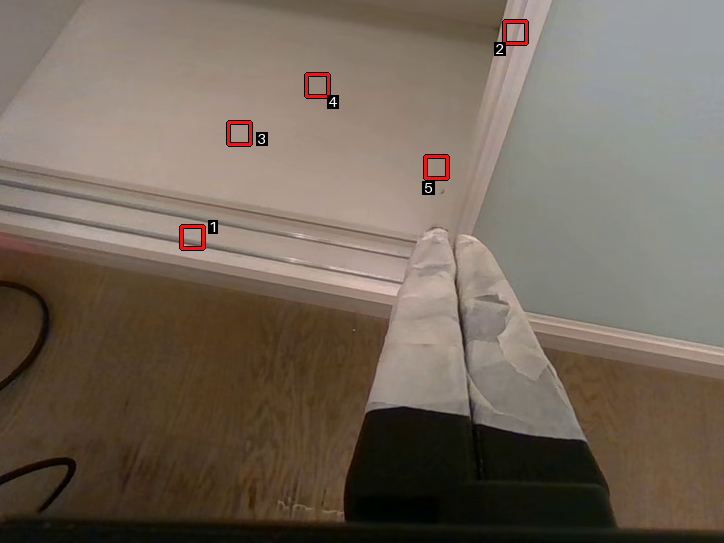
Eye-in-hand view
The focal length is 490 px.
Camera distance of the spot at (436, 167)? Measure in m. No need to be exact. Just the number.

0.74

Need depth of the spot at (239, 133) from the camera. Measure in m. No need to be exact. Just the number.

0.77

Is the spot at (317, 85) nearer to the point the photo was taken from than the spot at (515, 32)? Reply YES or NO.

NO

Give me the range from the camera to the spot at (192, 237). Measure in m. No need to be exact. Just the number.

0.71

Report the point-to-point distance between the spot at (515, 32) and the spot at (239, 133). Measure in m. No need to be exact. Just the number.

0.57

